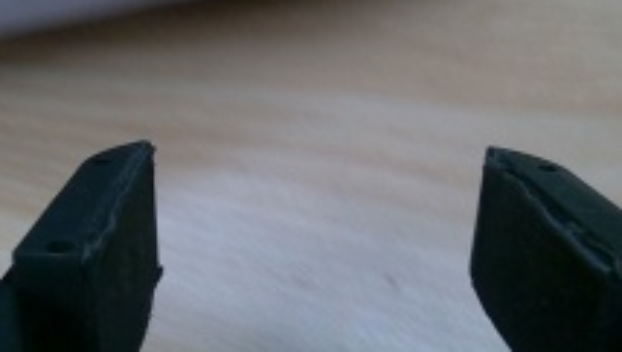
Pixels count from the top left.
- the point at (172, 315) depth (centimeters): 12.9
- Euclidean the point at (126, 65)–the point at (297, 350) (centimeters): 8.7
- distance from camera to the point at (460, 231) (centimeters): 14.5
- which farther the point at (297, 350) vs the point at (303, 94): point at (303, 94)
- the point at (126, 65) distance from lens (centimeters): 16.4
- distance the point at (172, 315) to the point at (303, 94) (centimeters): 6.6
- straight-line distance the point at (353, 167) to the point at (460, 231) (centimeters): 2.8
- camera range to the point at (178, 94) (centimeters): 16.0
